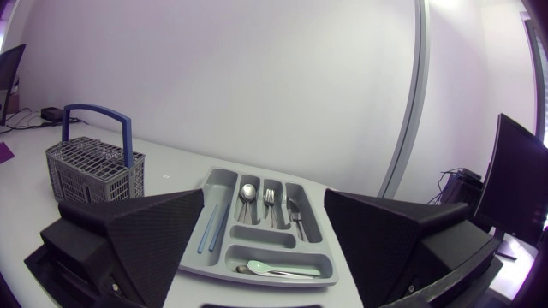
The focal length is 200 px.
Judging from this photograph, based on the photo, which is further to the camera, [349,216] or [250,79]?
[250,79]

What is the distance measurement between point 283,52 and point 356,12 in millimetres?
424

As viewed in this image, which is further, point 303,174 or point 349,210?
point 303,174

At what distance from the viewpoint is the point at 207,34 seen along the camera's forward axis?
0.686 metres

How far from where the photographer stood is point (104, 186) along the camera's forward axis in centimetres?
21.6

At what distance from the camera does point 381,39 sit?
70.9cm

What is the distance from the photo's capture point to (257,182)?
21.80 inches

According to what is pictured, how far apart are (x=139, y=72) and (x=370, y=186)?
1244 mm

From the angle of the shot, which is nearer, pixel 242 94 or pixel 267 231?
pixel 267 231

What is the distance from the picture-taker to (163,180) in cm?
50.2

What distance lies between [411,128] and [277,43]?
61.3 cm

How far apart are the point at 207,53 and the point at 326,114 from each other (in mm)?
556

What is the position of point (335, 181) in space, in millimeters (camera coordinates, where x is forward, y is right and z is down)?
(865, 324, 177)

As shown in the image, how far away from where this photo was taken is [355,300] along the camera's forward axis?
0.234 m

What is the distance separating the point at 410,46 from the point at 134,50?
53.74 inches

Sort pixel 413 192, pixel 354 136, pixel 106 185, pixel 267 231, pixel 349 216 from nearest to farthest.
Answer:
pixel 349 216, pixel 106 185, pixel 267 231, pixel 354 136, pixel 413 192

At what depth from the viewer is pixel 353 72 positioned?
29.46 inches

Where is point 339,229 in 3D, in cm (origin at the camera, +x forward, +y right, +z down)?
(9.4, 4.0, 4.7)

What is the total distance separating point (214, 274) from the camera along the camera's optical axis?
23.0cm

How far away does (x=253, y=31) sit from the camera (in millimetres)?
692

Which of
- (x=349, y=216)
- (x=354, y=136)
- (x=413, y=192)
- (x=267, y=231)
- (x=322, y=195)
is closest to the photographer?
(x=349, y=216)

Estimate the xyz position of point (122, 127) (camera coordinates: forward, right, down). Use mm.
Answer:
(267, -244, -28)

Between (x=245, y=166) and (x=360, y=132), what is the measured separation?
21.14 inches
